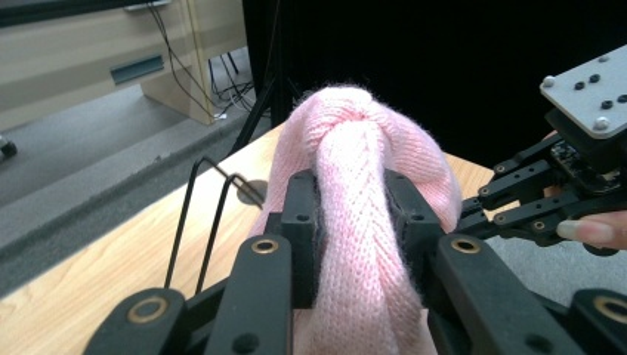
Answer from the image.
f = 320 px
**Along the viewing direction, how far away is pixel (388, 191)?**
9.3 centimeters

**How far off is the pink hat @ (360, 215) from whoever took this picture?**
8.3 centimeters

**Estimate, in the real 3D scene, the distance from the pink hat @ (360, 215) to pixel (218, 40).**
162.7 centimeters

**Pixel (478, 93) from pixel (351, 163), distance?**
116.3 centimeters

